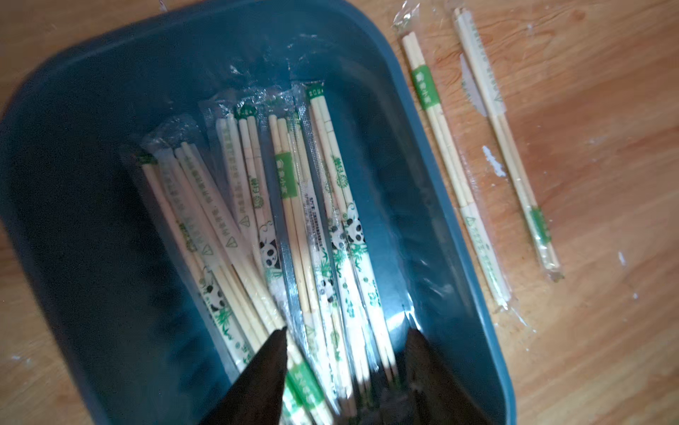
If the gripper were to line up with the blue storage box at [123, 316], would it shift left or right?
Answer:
left
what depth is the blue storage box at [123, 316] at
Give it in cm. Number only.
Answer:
11.1
